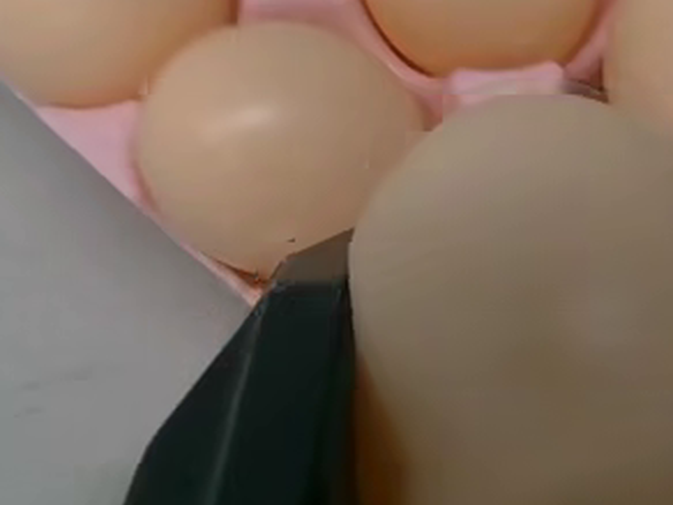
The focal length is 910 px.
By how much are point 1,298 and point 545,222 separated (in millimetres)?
114

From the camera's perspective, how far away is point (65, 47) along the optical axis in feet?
0.44

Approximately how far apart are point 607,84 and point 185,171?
62 mm

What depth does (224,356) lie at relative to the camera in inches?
3.05

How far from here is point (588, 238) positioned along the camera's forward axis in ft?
0.23

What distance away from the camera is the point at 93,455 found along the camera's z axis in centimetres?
14.8

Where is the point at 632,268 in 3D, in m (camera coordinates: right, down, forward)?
(0.023, 0.001, 0.070)

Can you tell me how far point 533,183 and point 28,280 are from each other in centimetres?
11.1

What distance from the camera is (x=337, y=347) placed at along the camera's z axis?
0.07 m

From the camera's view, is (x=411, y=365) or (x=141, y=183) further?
(x=141, y=183)

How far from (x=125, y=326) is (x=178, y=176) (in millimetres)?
43

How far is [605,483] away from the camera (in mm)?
69

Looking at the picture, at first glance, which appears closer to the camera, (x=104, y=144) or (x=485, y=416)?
(x=485, y=416)

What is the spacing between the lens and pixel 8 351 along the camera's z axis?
6.13 inches

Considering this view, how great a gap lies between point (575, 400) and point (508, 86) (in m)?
0.07

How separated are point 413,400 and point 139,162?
6.7cm

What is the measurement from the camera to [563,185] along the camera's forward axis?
0.07 m

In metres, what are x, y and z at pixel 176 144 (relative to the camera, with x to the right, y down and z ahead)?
(-0.020, -0.014, 0.121)

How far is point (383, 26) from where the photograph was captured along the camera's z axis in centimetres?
14.2

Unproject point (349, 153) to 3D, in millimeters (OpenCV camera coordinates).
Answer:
(2, -13, 122)

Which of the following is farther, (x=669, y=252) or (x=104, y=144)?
(x=104, y=144)
